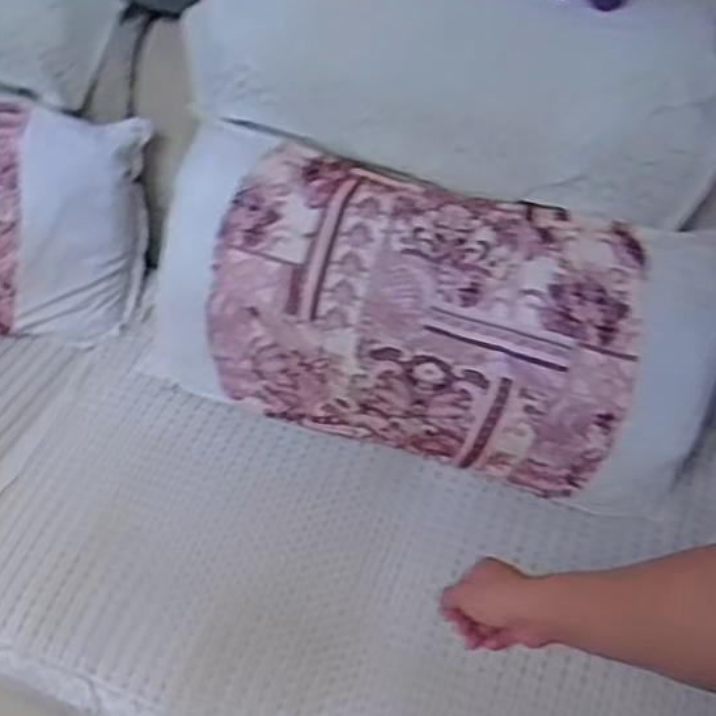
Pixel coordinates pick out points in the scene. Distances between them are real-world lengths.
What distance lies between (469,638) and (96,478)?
25.51 inches

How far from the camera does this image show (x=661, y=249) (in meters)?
1.018

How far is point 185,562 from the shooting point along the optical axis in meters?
1.070

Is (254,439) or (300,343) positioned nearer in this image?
(300,343)

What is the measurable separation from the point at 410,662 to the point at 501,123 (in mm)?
683

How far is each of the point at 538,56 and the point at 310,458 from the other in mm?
607

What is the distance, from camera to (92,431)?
1212mm

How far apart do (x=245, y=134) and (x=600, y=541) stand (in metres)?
0.745

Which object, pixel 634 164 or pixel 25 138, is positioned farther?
pixel 25 138

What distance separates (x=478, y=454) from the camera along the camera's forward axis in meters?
1.082

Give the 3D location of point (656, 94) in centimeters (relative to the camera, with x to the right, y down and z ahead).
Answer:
(34.8, -30.6, 99.9)

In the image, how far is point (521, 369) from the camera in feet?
3.343

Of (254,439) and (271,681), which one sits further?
(254,439)

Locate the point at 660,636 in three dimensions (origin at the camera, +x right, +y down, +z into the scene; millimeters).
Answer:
(189, 174, 515)

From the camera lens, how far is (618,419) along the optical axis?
1021 millimetres

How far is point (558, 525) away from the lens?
113.6 cm

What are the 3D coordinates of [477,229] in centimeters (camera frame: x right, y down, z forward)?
(14.4, -15.5, 101.9)

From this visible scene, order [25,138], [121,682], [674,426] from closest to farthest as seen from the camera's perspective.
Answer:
[121,682] < [674,426] < [25,138]

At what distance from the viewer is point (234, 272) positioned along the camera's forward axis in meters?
1.107

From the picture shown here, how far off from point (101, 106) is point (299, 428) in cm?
60.1

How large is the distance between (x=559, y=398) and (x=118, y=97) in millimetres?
816

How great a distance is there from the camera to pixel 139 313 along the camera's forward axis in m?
1.350

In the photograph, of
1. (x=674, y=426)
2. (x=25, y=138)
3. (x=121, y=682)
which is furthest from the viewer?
(x=25, y=138)
